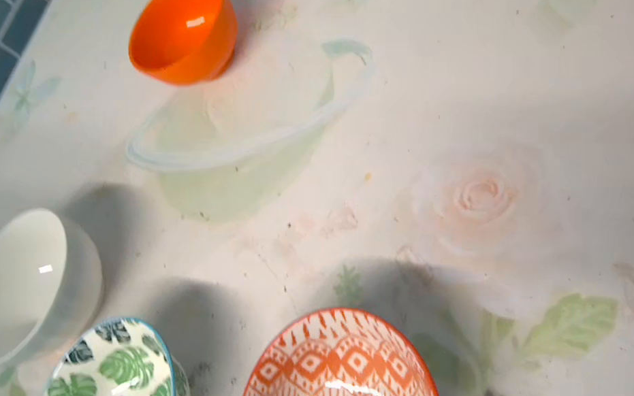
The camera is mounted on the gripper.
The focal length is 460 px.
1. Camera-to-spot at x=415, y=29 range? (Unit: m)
0.390
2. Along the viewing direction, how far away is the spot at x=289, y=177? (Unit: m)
0.392
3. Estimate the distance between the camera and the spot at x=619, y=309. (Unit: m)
0.253
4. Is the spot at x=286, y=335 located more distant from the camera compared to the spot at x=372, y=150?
nope
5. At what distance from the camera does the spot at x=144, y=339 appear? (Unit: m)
0.348
